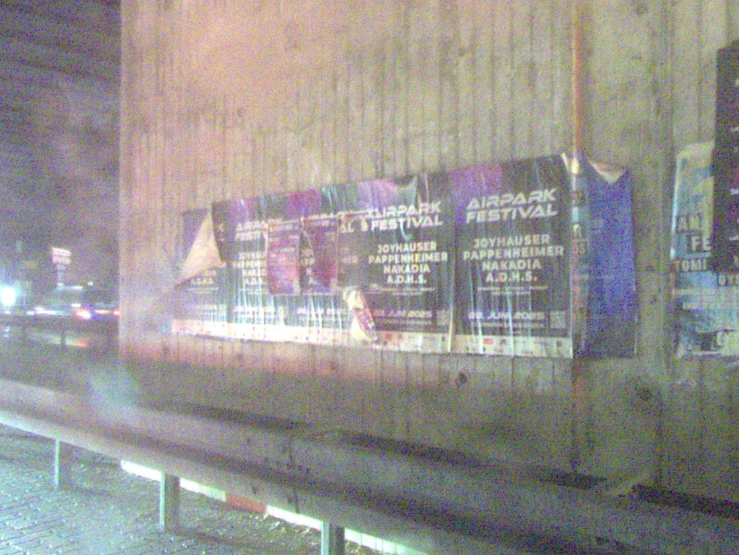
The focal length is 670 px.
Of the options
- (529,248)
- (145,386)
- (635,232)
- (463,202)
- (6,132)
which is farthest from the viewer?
(6,132)

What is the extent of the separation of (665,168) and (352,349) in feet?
5.68

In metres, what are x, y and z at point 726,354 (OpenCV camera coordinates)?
(1.27, 0.26, 2.34)

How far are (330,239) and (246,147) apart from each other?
36.4 inches

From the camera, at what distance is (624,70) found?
2.66 m

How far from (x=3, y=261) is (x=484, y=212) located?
6265 cm

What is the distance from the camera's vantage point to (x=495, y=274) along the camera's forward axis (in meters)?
2.96

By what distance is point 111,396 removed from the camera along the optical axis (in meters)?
8.94

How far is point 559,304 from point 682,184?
654 millimetres

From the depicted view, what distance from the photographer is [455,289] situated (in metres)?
3.07

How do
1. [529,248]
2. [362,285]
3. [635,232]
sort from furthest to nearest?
[362,285] > [529,248] > [635,232]

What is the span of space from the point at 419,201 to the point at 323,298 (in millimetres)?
806

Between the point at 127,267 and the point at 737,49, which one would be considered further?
the point at 127,267

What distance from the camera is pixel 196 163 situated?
446 cm

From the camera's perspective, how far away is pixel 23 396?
897cm

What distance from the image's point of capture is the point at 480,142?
3.03 metres

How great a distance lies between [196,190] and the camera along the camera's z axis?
4.45 metres

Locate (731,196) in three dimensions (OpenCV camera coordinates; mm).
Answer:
(1294, -281, 2344)

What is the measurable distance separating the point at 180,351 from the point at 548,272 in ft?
8.94

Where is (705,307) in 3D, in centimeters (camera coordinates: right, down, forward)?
(122, 11, 238)

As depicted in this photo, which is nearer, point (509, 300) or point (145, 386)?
point (509, 300)

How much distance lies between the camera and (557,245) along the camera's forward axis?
280 cm

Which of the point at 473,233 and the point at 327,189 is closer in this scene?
the point at 473,233
